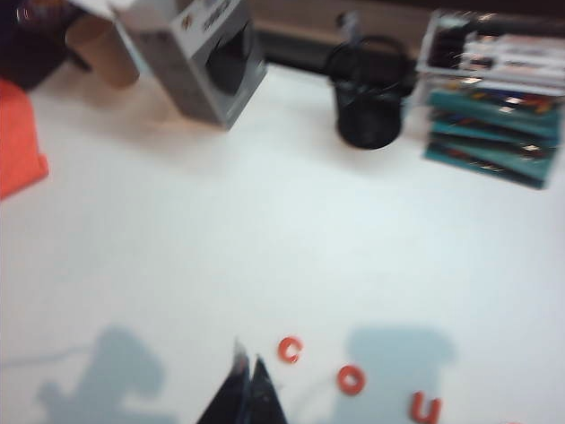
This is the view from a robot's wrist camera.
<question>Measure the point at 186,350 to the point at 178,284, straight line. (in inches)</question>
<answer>3.0</answer>
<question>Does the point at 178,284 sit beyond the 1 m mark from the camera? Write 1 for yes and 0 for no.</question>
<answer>0</answer>
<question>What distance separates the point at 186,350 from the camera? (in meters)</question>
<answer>0.420</answer>
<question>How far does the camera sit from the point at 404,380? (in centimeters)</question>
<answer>36.8</answer>
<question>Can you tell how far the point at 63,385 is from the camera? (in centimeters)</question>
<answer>42.9</answer>
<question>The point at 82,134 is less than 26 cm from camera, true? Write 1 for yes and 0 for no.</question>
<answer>0</answer>
